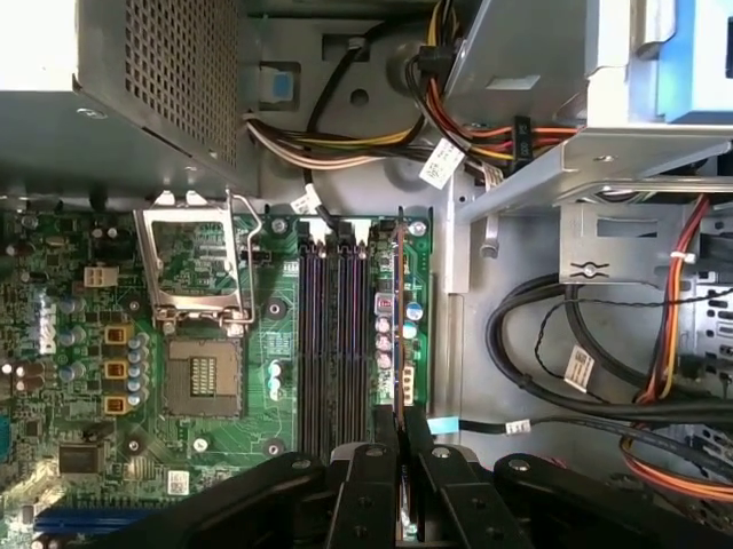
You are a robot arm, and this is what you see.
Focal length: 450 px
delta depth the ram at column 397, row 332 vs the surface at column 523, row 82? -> ~5.1 cm.
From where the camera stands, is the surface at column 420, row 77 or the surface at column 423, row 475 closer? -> The surface at column 423, row 475.
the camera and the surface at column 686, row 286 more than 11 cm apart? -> Yes.
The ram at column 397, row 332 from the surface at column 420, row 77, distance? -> ~11.7 cm.
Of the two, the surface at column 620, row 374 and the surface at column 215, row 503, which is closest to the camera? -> The surface at column 215, row 503.
